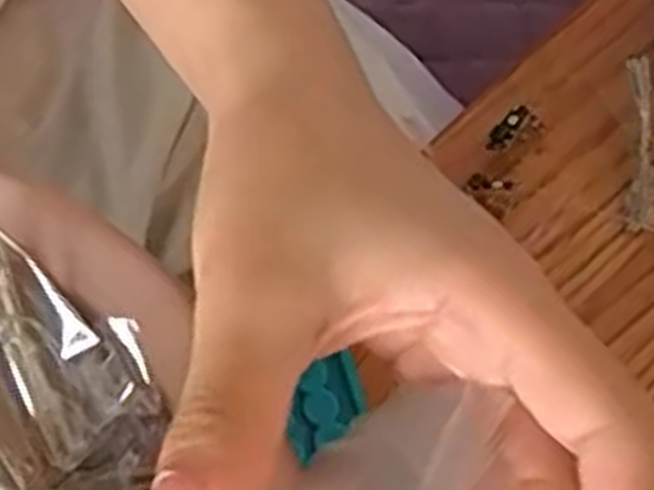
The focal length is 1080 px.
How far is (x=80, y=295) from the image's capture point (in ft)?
0.89

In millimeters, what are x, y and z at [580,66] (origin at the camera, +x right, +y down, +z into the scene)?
(100, -70, 414)

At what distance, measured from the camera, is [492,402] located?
0.20 m

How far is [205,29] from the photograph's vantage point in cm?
24.6

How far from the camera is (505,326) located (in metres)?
0.19

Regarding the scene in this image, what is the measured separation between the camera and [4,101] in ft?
1.15

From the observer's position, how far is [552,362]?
0.18 meters

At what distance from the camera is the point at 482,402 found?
205 millimetres

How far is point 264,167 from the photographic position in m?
0.21

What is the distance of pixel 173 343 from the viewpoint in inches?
10.45

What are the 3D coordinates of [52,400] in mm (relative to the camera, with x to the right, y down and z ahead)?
(-64, 37, 266)

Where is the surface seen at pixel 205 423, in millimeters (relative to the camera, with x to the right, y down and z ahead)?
(-20, 30, 187)
